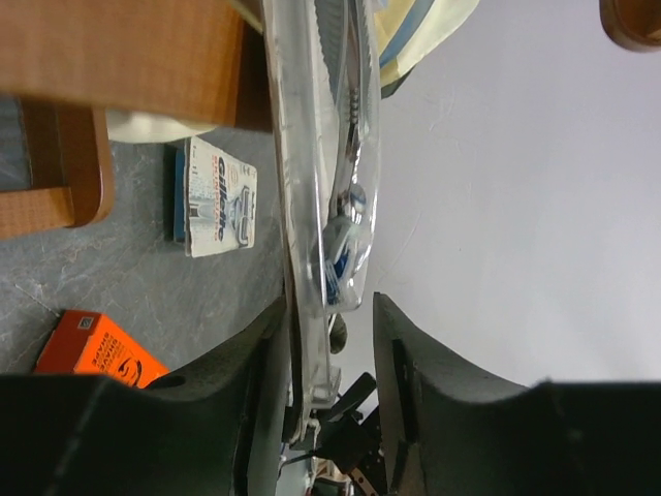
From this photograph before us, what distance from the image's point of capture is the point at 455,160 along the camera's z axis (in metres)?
0.85

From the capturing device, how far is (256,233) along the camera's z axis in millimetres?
610

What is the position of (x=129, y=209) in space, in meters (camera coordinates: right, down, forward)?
(-0.151, -0.029, 0.294)

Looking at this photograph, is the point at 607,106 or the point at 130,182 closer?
the point at 130,182

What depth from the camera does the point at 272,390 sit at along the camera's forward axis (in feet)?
0.30

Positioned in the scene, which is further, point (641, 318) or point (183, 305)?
point (641, 318)

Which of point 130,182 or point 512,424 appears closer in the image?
point 512,424

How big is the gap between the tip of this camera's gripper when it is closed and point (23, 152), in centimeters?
17.0

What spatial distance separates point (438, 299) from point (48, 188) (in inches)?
33.60

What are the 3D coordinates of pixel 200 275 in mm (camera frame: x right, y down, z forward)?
(-141, 27, 420)

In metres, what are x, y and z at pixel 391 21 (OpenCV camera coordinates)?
(0.039, -0.161, 0.282)

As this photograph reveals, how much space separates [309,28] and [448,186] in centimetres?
83.0

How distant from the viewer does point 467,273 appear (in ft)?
3.01

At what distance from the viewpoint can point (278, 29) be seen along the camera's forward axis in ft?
0.26

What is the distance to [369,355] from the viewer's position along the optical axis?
101.5cm

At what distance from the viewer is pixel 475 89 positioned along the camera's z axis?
80.6 cm

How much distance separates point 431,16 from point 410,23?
0.305 ft

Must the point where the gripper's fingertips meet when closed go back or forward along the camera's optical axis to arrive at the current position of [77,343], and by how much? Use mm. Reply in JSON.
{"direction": "forward", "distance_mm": 70}

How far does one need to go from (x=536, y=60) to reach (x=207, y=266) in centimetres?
73.8

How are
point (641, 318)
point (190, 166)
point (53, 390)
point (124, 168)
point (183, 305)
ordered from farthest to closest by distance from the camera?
point (641, 318) > point (183, 305) > point (190, 166) > point (124, 168) > point (53, 390)

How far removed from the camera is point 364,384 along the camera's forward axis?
0.48 meters

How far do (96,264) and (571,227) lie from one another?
35.13 inches

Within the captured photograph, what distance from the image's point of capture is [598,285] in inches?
34.92

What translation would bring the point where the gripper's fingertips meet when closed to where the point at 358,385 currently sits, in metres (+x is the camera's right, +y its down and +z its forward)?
(0.028, 0.144, 0.331)

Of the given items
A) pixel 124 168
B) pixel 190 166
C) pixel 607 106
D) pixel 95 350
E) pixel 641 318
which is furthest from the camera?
pixel 641 318

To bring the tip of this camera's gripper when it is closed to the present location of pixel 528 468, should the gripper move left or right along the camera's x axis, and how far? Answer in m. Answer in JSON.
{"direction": "right", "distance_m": 0.017}

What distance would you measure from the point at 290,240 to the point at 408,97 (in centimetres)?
80.8
